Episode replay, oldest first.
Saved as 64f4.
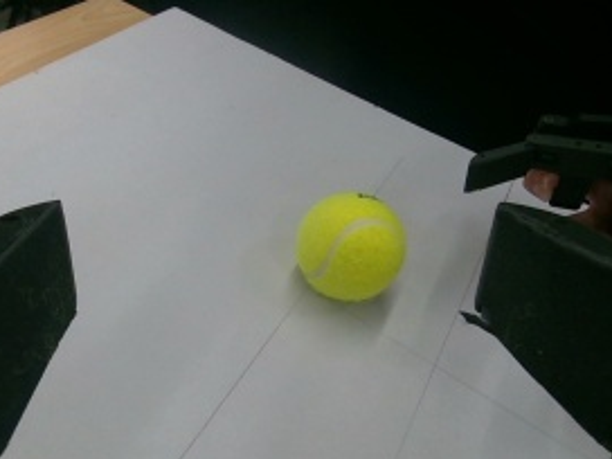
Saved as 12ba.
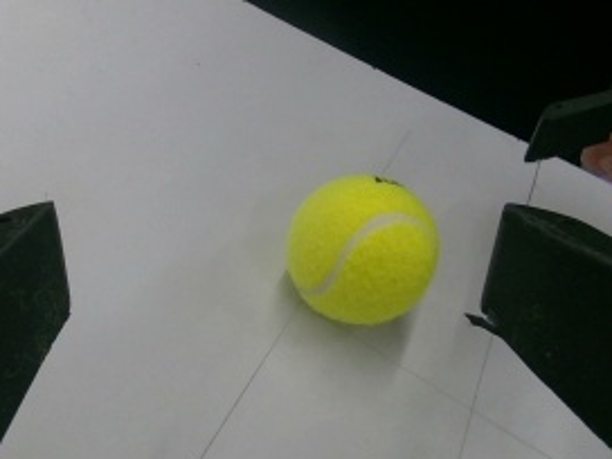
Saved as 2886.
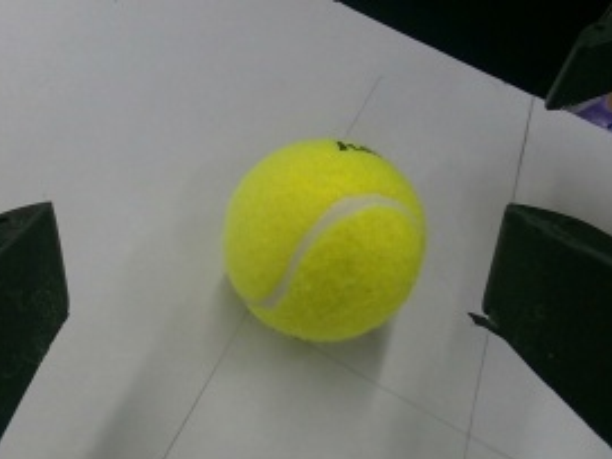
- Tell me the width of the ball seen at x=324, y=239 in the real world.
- 0.061 m.
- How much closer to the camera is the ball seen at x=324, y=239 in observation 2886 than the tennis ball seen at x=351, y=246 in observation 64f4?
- 0.140 m.
